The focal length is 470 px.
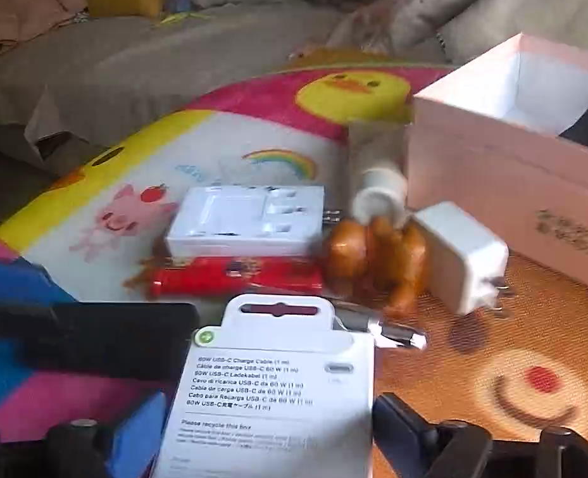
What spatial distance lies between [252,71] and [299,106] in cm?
39.2

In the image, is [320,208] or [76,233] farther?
[76,233]

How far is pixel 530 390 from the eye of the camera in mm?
164

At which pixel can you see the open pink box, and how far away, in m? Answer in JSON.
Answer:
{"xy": [578, 216], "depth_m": 0.188}

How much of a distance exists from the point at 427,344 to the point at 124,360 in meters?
0.127

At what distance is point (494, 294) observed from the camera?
0.189 m

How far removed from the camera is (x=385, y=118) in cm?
35.8

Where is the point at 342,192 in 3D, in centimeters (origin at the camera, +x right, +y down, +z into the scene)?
(2.9, -2.8, 28.2)

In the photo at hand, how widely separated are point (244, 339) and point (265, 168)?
0.613 feet

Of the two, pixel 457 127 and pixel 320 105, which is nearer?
pixel 457 127

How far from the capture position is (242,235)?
0.744ft

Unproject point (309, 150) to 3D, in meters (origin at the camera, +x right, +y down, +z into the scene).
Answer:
(0.011, -0.061, 0.321)

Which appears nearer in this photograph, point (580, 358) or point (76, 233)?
point (580, 358)

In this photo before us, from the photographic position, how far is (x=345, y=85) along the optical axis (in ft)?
1.361

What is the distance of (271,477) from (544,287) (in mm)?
168

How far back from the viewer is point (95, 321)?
188 mm

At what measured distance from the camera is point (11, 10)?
5.066ft

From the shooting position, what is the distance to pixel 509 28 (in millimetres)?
408

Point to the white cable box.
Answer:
[268, 419]
